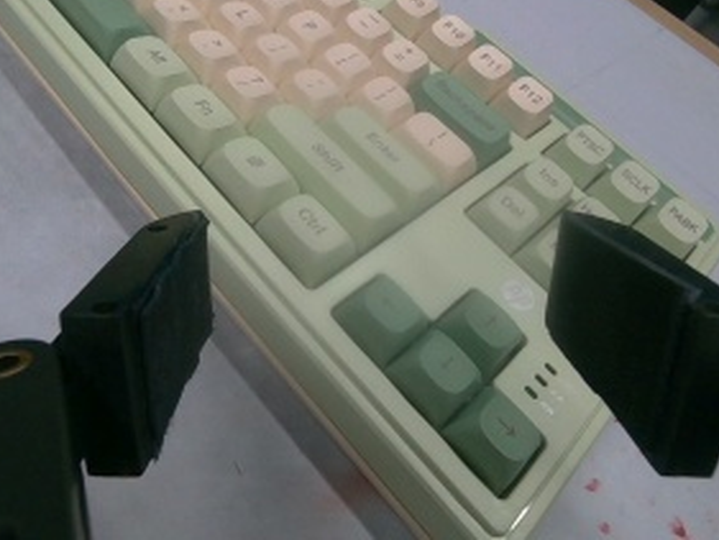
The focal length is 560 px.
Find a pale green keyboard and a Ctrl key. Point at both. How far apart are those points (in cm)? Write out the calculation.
Pale green keyboard: pixel (298, 106), depth ≈ 17.2 cm
Ctrl key: pixel (305, 236), depth ≈ 14.1 cm
Gap in the image plane ≈ 4.0 cm
Depth gap = 17.2 - 14.1 = 3.1 cm
Total distance = sqrt(gap in the image plane^2 + depth gap^2) = sqrt(4.0^2 + 3.1^2) = 5.1 cm
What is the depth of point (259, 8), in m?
0.196
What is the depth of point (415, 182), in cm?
16.2
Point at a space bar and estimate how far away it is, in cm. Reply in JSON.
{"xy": [98, 11], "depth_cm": 16.8}
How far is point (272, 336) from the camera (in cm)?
14.0
